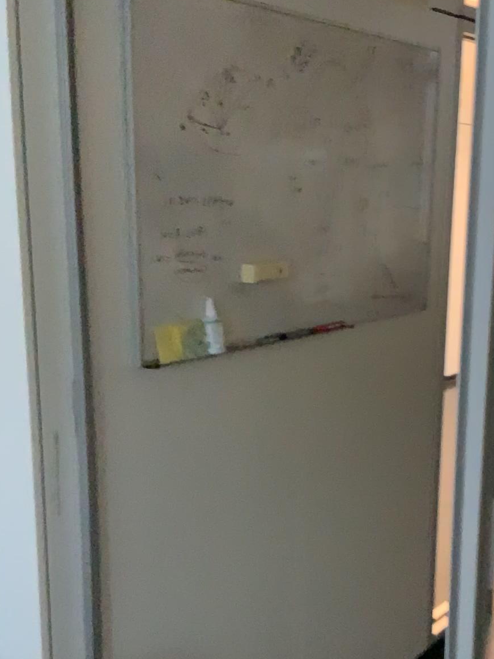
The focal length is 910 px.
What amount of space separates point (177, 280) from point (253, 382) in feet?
1.28

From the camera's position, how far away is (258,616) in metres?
2.32

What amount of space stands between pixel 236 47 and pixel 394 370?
43.8 inches

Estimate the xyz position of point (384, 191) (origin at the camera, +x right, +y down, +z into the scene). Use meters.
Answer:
(0.39, -0.39, 2.55)

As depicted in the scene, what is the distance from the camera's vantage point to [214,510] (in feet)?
7.03

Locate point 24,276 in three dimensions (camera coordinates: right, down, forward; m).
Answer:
(-0.41, -0.10, 1.72)

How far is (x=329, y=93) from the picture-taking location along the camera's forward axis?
2.30 metres

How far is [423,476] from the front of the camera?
2933 mm

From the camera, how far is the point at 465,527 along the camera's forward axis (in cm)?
111

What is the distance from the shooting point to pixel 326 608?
2.56 metres

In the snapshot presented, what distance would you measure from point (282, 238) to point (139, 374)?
53 centimetres

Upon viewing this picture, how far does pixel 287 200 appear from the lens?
219cm

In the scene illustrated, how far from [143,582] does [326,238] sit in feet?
3.17

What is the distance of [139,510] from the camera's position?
194 centimetres

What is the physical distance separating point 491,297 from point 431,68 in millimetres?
1749

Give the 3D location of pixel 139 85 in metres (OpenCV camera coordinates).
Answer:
(-0.21, -0.47, 1.80)

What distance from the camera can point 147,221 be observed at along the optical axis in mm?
1854
